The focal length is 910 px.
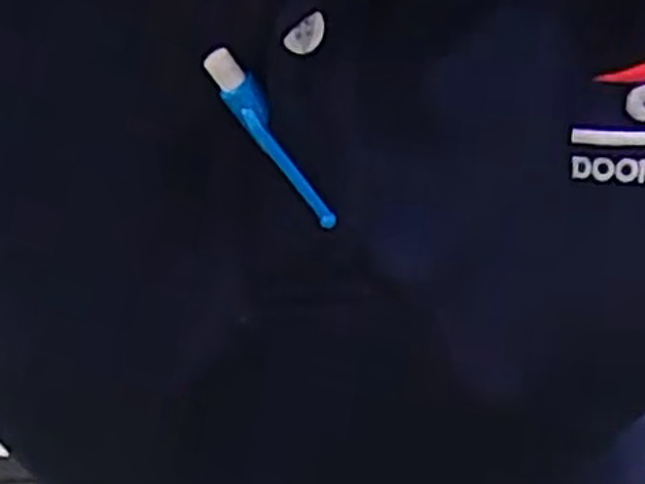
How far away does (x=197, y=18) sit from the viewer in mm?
218

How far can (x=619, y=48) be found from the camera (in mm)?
232

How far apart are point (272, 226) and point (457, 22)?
0.07 meters

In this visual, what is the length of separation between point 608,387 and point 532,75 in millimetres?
108

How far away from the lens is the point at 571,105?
238 millimetres

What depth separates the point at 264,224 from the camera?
239mm

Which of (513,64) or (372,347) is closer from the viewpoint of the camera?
(513,64)

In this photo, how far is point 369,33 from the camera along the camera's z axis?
224 millimetres

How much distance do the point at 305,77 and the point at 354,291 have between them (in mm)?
62

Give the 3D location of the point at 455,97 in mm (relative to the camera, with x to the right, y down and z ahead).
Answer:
(34, -37, 232)

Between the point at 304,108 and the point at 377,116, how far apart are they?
19 mm

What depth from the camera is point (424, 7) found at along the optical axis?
225 millimetres

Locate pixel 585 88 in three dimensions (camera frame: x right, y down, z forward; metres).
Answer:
(0.068, -0.040, 0.236)

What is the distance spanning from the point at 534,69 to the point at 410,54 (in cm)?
3.3

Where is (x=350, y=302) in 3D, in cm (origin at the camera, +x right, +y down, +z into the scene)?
(0.8, 1.7, 25.2)

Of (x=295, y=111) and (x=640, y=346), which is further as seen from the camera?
(x=640, y=346)

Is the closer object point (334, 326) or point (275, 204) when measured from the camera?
point (275, 204)

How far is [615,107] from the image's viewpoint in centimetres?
23.6

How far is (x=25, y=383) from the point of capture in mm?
296

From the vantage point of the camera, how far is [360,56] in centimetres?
22.4
